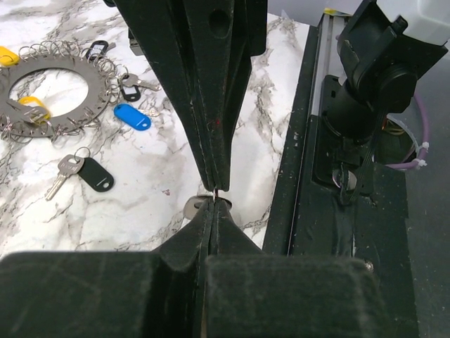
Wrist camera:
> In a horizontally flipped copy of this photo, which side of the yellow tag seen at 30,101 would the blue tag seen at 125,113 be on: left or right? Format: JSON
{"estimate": "left"}
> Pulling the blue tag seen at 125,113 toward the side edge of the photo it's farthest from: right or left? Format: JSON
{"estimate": "right"}
